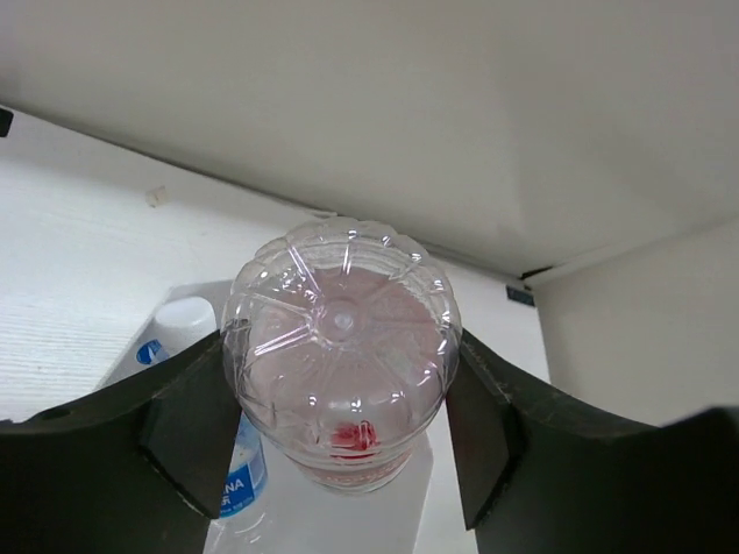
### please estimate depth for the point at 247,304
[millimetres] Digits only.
128

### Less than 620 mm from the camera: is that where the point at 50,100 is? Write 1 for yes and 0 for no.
1

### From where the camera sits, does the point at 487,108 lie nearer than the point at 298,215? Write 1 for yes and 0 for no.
1

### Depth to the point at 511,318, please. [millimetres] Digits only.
962

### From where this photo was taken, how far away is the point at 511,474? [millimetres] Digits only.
78

